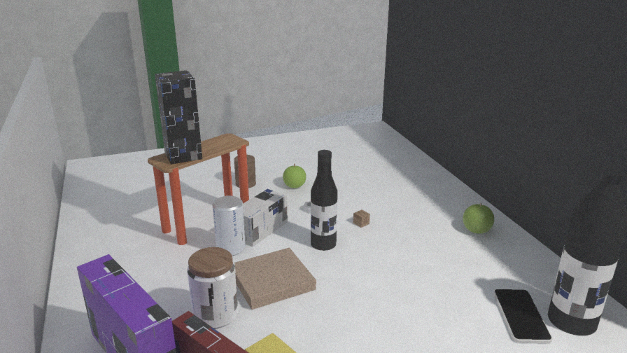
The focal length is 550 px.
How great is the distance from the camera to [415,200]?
1.464 metres

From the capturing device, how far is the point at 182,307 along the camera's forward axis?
1.073 m

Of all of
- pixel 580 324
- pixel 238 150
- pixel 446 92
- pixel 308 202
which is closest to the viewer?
pixel 580 324

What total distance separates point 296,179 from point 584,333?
30.77 inches

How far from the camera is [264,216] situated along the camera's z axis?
127.0 cm

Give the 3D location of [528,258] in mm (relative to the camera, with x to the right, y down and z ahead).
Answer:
(480, 184, 1225)

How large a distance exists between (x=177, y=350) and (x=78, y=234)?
53.5 centimetres

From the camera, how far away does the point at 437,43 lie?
158.3cm

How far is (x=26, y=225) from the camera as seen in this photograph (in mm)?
1049

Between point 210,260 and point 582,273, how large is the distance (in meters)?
0.655

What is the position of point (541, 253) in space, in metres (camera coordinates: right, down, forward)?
(0.517, 0.175, 1.242)

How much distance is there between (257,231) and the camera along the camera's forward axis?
1.264m

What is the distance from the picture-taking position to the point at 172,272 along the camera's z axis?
117.5 cm

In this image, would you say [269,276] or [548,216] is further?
[548,216]

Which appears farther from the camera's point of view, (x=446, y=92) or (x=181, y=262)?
(x=446, y=92)

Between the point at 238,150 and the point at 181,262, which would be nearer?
the point at 181,262

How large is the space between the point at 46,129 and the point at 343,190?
809 mm

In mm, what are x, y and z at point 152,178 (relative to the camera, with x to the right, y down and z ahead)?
(-463, 7, 1576)

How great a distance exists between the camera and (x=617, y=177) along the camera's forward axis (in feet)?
2.936

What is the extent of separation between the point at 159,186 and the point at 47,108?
0.512 meters

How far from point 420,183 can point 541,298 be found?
1.742 feet

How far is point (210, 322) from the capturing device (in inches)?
39.72

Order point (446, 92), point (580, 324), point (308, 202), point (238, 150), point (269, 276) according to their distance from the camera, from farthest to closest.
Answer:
point (446, 92) → point (308, 202) → point (238, 150) → point (269, 276) → point (580, 324)
